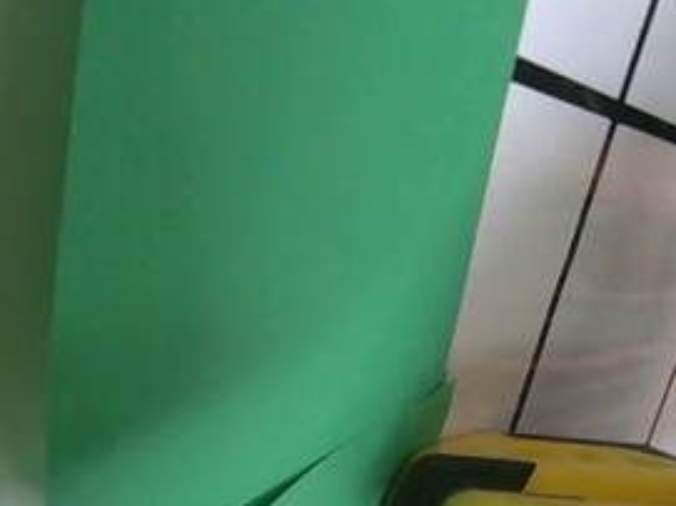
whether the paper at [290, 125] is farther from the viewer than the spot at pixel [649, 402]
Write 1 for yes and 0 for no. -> 0
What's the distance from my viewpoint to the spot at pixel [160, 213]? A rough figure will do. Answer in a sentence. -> The spot at pixel [160, 213] lies at roughly 4 in from the camera.
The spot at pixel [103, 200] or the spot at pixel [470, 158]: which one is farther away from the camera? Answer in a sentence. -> Of the spot at pixel [103, 200] and the spot at pixel [470, 158], the one farther from the camera is the spot at pixel [470, 158].
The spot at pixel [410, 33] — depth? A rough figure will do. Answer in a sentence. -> Relative to the camera, the spot at pixel [410, 33] sits at a depth of 5 in.
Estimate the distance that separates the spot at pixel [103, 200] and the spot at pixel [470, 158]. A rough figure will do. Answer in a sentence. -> The vector from the spot at pixel [103, 200] to the spot at pixel [470, 158] has a length of 3 in.
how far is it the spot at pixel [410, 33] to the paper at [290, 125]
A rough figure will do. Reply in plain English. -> Straight-line distance, the spot at pixel [410, 33] to the paper at [290, 125]: 1 in.
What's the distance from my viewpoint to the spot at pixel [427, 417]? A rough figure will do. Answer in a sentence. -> The photo places the spot at pixel [427, 417] at a depth of 7 in.
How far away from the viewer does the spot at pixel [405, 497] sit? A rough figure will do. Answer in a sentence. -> From the look of it, the spot at pixel [405, 497] is 6 in from the camera.
